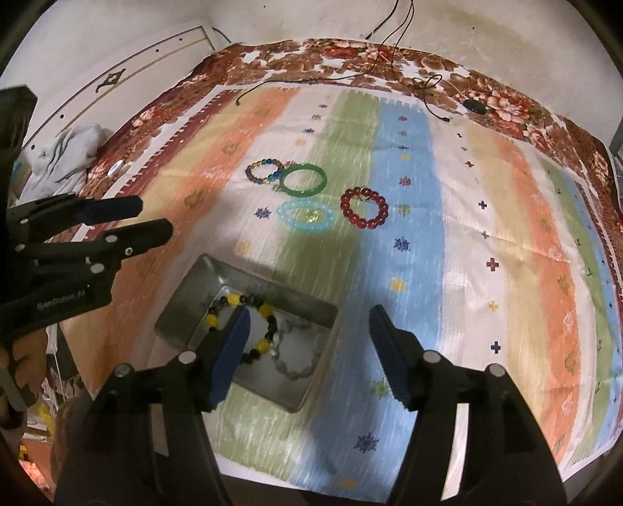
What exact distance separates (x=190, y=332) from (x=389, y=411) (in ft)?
0.726

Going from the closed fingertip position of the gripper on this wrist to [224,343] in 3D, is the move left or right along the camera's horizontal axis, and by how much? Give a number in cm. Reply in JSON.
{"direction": "left", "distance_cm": 3.5}

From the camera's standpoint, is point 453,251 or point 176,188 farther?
point 176,188

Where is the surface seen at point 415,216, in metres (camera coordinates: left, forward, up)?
(-0.145, 0.309, 0.048)

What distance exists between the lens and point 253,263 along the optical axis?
11.08 inches

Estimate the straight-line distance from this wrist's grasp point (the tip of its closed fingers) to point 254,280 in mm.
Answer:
95

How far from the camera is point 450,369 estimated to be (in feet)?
0.214

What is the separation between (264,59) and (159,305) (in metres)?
0.909

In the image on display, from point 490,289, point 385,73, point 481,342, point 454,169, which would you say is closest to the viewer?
point 481,342

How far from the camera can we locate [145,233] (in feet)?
0.379

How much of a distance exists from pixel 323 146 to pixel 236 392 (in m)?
0.398

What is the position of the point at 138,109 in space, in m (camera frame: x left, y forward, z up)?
(0.647, 0.602, 0.534)

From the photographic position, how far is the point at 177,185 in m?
0.368

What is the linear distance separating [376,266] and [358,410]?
162 mm

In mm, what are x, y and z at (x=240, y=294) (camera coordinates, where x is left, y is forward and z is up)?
(78, 255, -48)

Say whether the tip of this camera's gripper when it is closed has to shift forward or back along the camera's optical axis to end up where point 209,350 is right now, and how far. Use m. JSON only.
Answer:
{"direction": "back", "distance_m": 0.049}

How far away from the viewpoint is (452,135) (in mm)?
424

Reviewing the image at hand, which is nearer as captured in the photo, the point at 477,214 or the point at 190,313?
the point at 190,313

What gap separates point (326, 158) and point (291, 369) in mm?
325

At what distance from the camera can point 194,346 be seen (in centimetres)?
22.3

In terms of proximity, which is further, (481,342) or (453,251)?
(453,251)

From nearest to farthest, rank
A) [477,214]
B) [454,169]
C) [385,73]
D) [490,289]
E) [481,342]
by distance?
[481,342], [490,289], [477,214], [454,169], [385,73]

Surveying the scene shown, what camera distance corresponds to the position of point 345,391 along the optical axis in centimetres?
20.0

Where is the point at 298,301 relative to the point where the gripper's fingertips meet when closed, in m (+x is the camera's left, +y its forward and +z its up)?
(0.012, 0.080, -0.008)

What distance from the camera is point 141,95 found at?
592mm

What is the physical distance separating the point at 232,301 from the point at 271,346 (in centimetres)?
6.8

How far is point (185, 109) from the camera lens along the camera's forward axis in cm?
55.0
